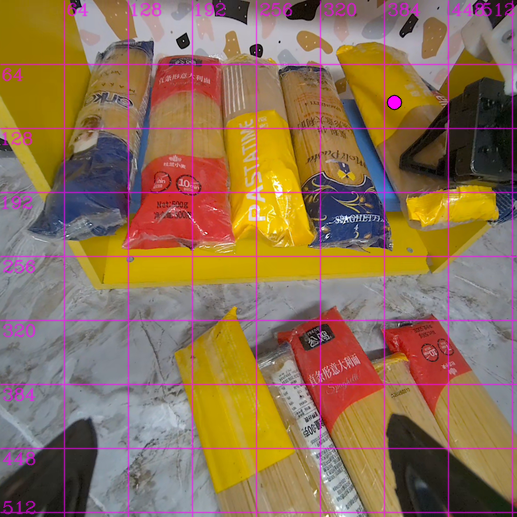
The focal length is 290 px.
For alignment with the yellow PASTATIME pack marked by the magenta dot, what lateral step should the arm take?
right: 171 millimeters
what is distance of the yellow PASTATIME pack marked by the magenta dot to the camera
321 millimeters
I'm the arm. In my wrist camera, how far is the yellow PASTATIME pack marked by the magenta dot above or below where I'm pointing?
up: 102 millimeters
